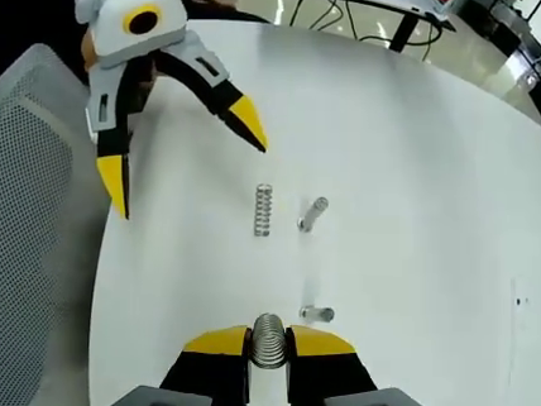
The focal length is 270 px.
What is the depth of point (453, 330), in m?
0.239
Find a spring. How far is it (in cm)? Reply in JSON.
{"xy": [264, 190], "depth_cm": 27.6}
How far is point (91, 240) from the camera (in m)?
0.269
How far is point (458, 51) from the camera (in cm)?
186.5
